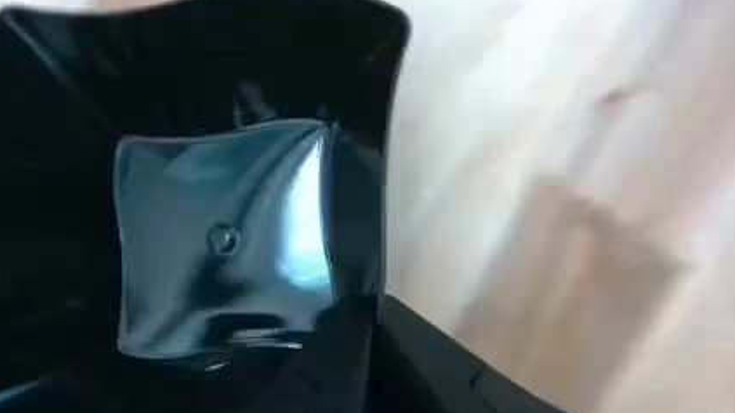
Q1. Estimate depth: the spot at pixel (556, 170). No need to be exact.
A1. 14 cm

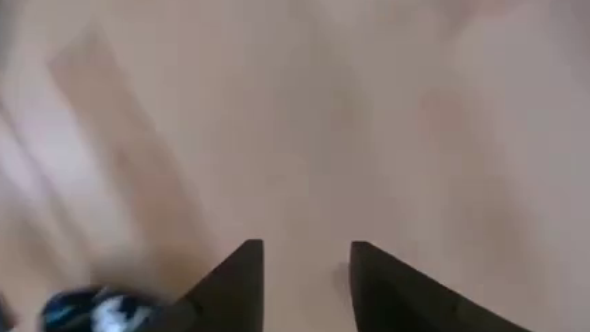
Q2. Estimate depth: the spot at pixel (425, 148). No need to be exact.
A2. 19 cm

